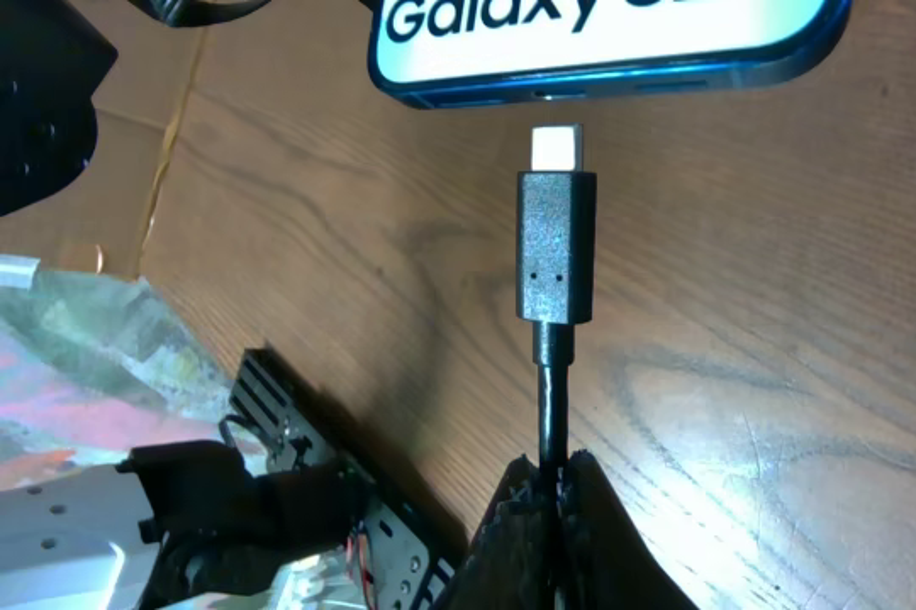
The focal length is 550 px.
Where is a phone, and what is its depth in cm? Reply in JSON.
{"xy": [611, 39], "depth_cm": 7.8}
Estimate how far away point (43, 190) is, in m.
0.16
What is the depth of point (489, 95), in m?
0.09
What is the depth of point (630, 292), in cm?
32.2
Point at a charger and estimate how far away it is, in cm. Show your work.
Position in the image: (558, 255)
Opposite edges: (550, 483), (558, 126)
Span in the image = √((558 - 550)² + (483 - 126)²) = 357 px
Physical span ≈ 5.8 cm
Distance from the camera = focal length · physical span / span in the image = 550 · 5.8 / 357 = 8.9 cm
